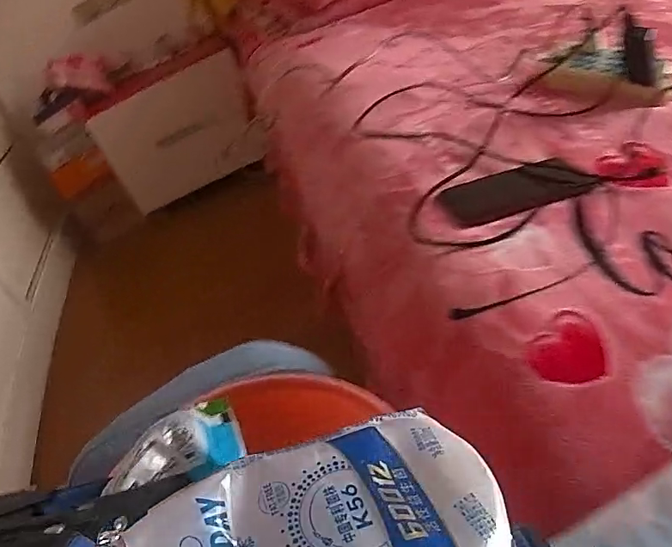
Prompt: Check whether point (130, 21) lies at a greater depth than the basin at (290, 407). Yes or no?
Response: yes

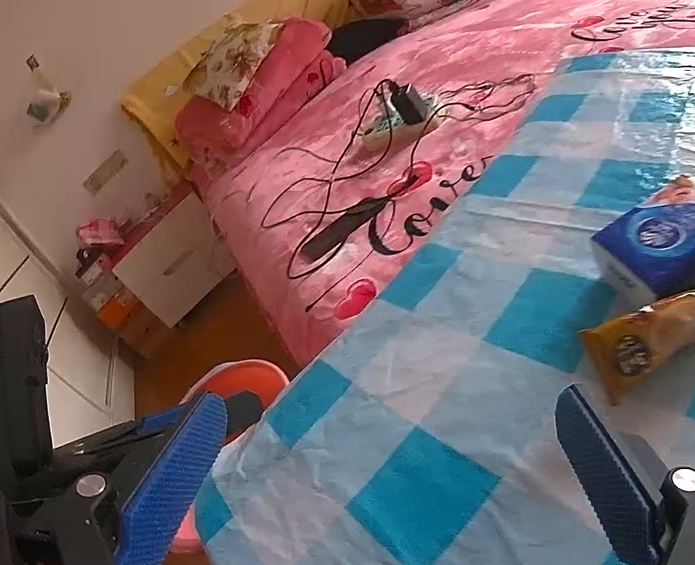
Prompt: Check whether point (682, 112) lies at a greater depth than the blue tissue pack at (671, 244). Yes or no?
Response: yes

